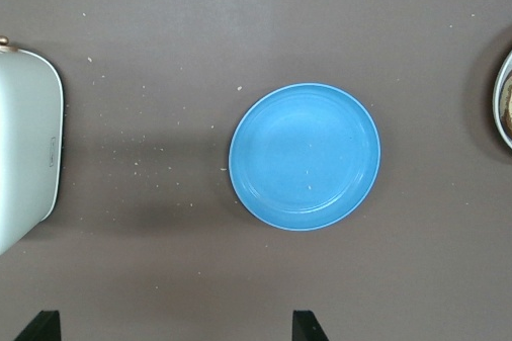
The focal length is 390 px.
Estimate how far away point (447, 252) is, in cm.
57.2
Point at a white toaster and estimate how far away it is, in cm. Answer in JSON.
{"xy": [11, 141], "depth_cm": 38.3}
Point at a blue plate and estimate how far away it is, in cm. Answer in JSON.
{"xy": [306, 156], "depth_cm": 53.0}
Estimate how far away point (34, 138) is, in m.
0.433
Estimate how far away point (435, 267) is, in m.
0.579
